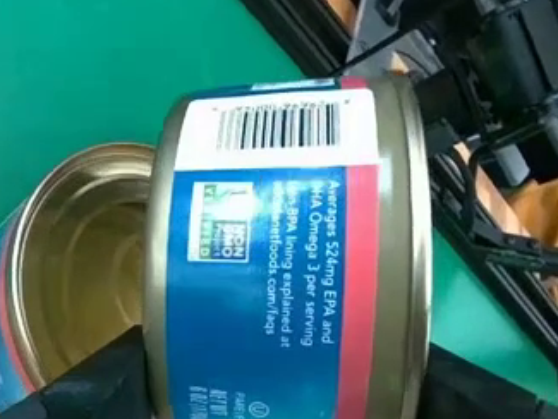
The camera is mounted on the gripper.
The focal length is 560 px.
<question>Hooking the gold-topped tin at column 72, row 289 and towing it leftward across the picture would take it which way, toward the centre or away from the centre?</question>
<answer>Away from the centre</answer>
<question>A crop window starts centred on the image; to bring it closer to the gold-topped tin at column 72, row 289, should it slide left or right?</question>
<answer>Left</answer>
